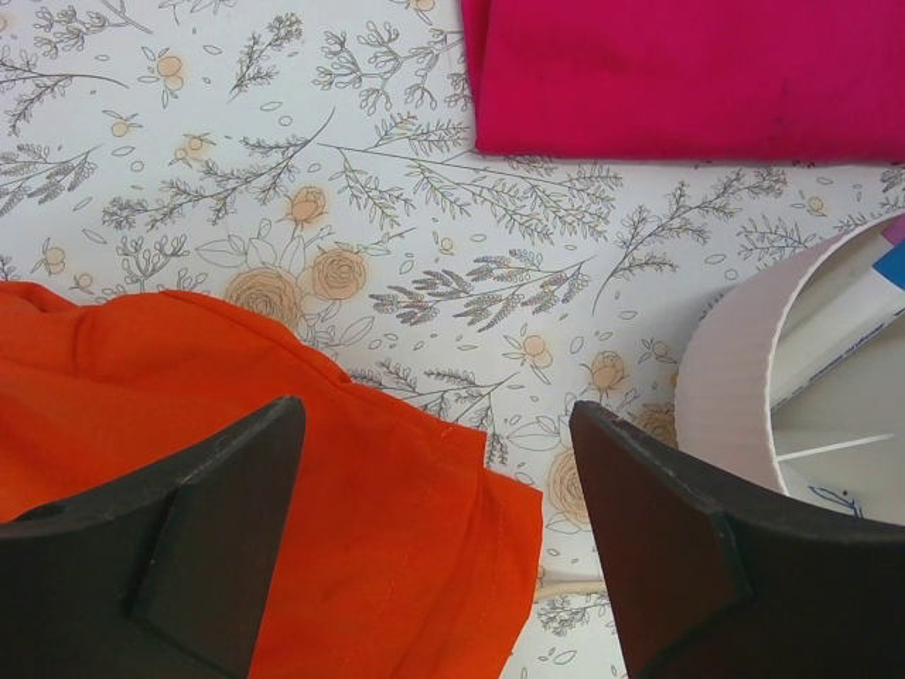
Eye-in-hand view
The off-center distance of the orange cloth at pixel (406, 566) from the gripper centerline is 1.2cm left.
